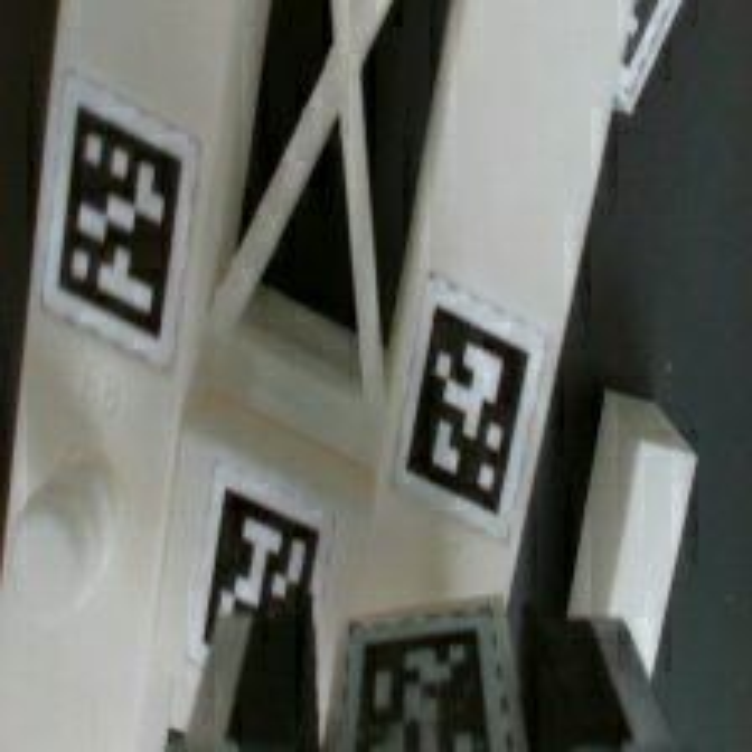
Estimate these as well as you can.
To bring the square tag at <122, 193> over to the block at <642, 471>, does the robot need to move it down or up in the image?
Down.
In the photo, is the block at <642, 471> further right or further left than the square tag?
Right.
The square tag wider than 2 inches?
No.
